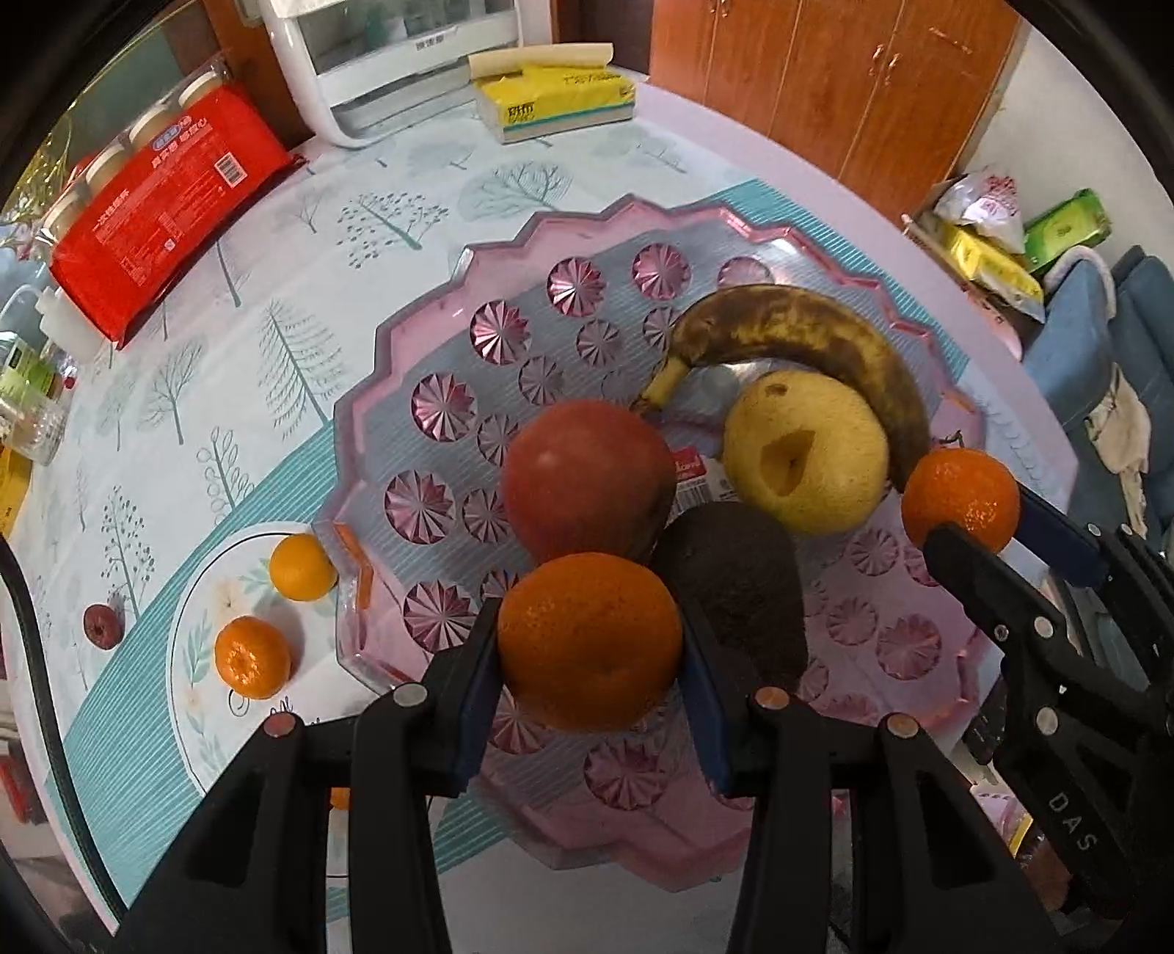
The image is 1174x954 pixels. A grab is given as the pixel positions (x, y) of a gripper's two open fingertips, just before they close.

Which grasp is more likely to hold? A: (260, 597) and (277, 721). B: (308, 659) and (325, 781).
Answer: A

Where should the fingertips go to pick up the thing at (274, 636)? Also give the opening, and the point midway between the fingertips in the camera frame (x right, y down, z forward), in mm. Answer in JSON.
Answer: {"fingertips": [[266, 600], [275, 718]], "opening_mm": 61, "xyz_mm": [-156, 80, 174]}

